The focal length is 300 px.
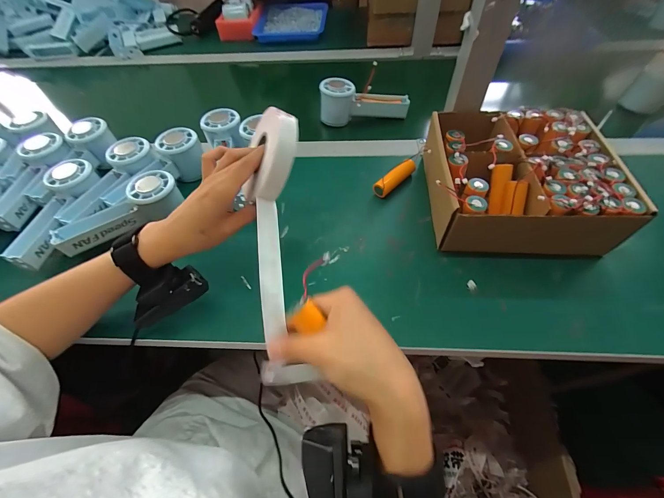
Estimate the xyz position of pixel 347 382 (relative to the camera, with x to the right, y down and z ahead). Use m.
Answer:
(0.010, 0.086, 0.192)

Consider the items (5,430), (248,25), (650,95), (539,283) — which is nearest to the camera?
(5,430)

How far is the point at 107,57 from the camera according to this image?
71.8cm

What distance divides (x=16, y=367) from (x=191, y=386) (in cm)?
22.6

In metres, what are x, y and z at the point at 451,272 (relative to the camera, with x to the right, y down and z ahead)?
(0.139, 0.027, 0.345)

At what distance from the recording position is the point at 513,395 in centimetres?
74.0

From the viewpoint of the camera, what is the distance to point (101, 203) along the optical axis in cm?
38.5

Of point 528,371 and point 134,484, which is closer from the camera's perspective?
point 134,484

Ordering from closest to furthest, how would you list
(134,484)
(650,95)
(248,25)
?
(134,484) → (650,95) → (248,25)

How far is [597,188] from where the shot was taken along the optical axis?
0.304m

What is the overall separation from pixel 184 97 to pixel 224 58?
31.3 centimetres

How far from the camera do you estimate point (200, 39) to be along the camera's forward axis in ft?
2.490

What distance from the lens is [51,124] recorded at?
1.547ft

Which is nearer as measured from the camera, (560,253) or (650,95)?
(560,253)

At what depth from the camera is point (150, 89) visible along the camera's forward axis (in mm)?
927

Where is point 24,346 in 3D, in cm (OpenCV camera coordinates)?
(-28.3, 9.0, 27.3)

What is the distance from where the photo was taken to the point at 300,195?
16.77 inches

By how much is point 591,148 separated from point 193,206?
43.5 cm

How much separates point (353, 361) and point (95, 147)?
0.508 metres

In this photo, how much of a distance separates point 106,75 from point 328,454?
1.174m

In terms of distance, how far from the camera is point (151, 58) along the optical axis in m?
0.715

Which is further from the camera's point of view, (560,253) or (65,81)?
(65,81)

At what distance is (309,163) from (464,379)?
2.061ft
